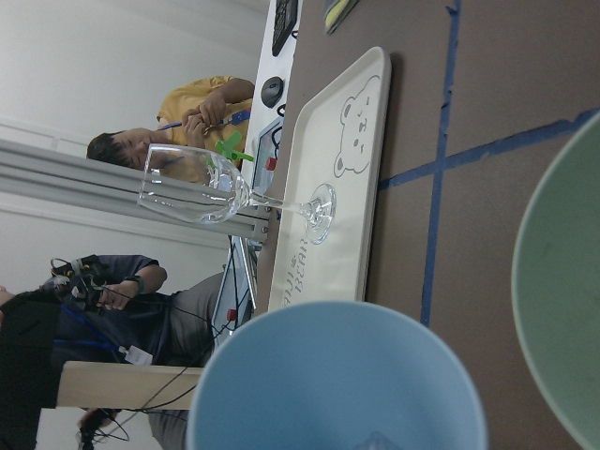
Question: Find which of pixel x=32, y=92 and pixel x=484, y=347 lies farther from the camera.
[A] pixel x=32, y=92
[B] pixel x=484, y=347
Answer: [A] pixel x=32, y=92

Question: Which is more close to camera, pixel x=422, y=272 or pixel x=578, y=192?
[A] pixel x=578, y=192
[B] pixel x=422, y=272
Answer: [A] pixel x=578, y=192

Question: For this image, is the camera closer to pixel x=423, y=35 or not, when compared with pixel x=139, y=409?
[A] No
[B] Yes
Answer: [B] Yes

Question: Looking at this photo, what's the depth of pixel x=48, y=375?
[A] 199.8 cm
[B] 108.1 cm
[C] 31.7 cm
[D] 58.5 cm
Answer: [B] 108.1 cm

